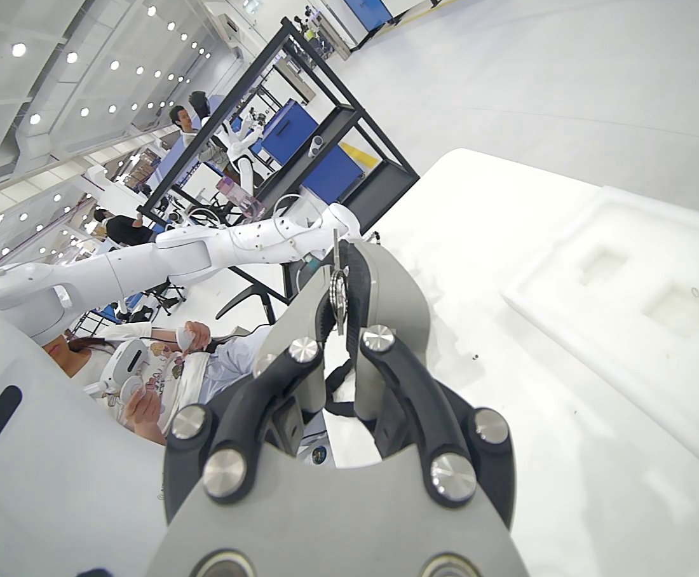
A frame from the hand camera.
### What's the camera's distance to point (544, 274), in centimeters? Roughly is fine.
~40 centimeters

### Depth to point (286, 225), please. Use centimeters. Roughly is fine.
~58 centimeters

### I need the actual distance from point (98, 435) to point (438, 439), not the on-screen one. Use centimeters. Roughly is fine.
~50 centimeters

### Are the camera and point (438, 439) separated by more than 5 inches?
Nope

